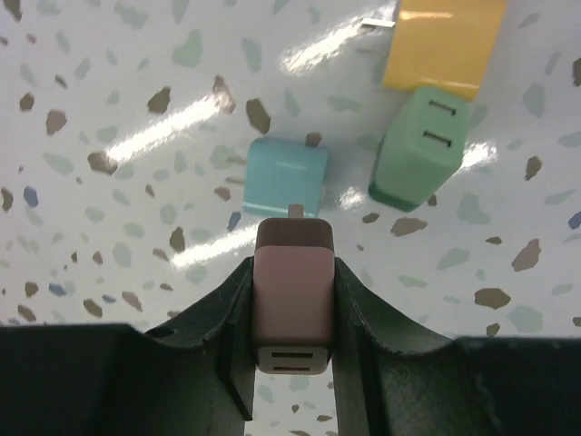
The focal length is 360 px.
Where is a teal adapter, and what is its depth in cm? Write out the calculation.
Location: (286, 177)
Opposite edges: (246, 172), (323, 185)
Apparent size = √((323 - 246)² + (185 - 172)²) = 78 px
Physical size ≈ 4.2 cm
Distance = focal length × physical size / apparent size = 360 × 4.2 / 78 = 19.4 cm
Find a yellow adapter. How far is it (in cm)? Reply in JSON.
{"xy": [443, 41], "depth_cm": 15.0}
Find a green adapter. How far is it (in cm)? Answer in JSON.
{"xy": [419, 145], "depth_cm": 14.5}
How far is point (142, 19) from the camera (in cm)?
19.3
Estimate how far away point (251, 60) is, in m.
0.193
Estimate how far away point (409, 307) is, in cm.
23.9
